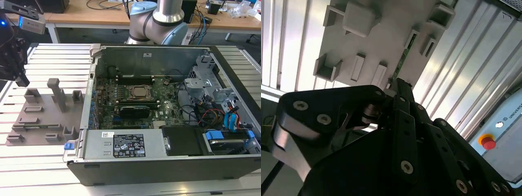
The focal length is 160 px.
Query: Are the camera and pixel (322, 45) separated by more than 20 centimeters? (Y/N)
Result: Y
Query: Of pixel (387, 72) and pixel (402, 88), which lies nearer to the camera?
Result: pixel (402, 88)
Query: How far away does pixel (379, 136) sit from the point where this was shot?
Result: roughly 8.6 centimeters
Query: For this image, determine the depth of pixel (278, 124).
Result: roughly 7.3 centimeters
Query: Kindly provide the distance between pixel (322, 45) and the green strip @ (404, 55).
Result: roughly 16.1 centimeters
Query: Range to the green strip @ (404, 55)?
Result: roughly 30.6 centimeters
